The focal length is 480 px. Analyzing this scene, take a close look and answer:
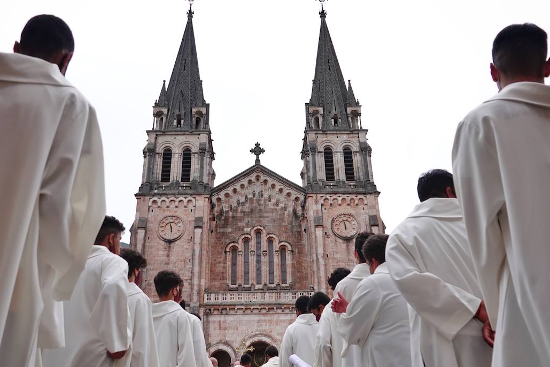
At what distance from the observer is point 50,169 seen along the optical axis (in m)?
2.27

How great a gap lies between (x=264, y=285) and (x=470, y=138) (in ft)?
83.7

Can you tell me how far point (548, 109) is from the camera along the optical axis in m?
2.31

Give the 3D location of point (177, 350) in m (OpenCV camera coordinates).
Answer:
(-1.22, 2.07, 5.98)

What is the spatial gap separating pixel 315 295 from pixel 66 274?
5.52 meters

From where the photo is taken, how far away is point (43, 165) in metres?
2.23

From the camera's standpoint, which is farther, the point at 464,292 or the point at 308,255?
the point at 308,255

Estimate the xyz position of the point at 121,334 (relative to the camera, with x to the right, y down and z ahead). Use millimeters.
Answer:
(-1247, 1218, 3882)

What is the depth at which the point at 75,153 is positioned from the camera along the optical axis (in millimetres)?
2324

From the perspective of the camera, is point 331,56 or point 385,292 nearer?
point 385,292

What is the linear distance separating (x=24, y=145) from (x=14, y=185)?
199mm

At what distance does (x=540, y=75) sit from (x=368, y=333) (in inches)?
106

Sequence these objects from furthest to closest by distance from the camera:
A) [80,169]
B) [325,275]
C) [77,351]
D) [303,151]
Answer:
[303,151], [325,275], [77,351], [80,169]

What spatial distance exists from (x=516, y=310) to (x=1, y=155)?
243 centimetres

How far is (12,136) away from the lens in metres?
2.19

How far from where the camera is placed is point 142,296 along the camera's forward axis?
5.09 m

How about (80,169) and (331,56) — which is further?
(331,56)

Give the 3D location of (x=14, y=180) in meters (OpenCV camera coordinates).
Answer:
(-1.17, -0.01, 2.13)

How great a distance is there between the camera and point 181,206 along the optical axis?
27.8m

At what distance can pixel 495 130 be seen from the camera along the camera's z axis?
2.29 metres

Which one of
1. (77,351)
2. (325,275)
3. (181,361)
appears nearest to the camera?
(77,351)

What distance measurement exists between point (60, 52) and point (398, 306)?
3.37 metres

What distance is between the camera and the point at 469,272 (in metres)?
3.31
